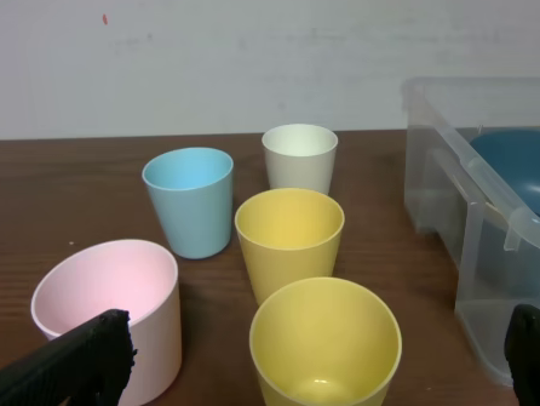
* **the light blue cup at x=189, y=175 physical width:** 0.066 m
